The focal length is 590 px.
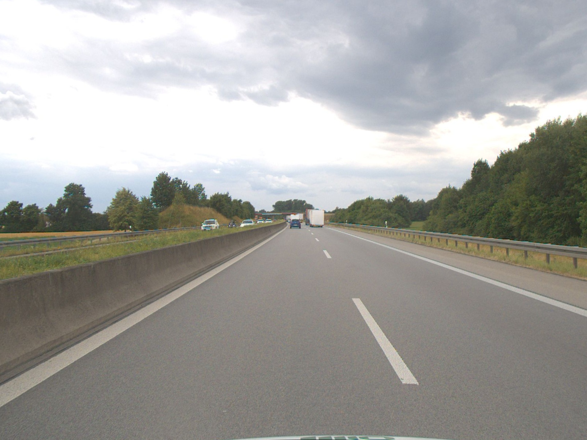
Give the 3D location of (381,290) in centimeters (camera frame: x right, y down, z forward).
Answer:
(185, 143, 1245)

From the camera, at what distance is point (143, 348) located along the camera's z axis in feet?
22.8

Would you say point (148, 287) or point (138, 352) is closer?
point (138, 352)

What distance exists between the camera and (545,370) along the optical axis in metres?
5.87

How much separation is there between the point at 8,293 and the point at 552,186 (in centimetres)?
7220

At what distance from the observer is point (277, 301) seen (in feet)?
35.6

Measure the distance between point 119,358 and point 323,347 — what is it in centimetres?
231

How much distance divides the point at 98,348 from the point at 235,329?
195 centimetres

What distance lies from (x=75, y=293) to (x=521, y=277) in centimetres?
1149

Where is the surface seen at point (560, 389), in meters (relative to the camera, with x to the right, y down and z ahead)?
(2.40, 1.46, 5.26)

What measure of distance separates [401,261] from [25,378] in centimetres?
1629

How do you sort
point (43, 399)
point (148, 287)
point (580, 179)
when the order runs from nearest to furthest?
point (43, 399), point (148, 287), point (580, 179)

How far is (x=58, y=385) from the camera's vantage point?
210 inches

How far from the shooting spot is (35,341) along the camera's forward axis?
6619 mm

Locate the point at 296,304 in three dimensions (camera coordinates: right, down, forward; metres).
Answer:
(0.05, 1.43, 10.54)

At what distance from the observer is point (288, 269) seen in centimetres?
1782

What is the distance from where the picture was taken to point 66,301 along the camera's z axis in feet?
25.7

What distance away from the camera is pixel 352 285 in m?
13.5

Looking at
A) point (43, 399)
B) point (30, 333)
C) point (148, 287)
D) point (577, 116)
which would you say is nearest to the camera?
point (43, 399)

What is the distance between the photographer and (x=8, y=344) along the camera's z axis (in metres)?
6.09

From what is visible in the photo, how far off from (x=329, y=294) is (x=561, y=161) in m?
64.4

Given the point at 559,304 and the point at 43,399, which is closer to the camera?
the point at 43,399

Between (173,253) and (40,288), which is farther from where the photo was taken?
(173,253)
